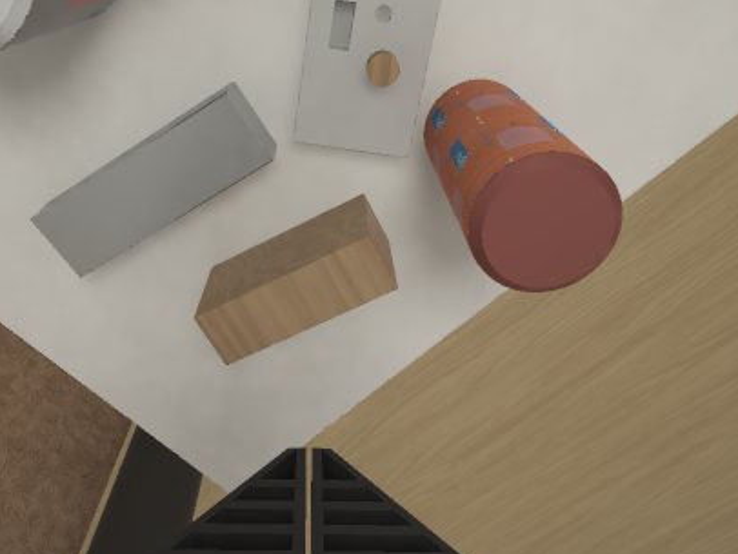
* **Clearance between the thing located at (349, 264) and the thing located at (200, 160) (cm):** 4.0
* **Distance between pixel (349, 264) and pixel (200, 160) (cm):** 9.0
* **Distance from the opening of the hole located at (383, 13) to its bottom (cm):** 0.4
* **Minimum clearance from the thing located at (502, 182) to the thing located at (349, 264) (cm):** 4.0
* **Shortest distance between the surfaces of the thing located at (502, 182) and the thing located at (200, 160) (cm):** 7.6
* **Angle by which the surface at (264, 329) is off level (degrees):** 0
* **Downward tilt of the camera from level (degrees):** 63
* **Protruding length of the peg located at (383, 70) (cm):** 1.0
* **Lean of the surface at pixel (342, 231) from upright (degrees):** 0
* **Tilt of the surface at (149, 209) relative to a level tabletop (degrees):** 0
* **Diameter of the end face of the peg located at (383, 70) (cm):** 1.5
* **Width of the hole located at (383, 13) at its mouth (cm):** 0.8
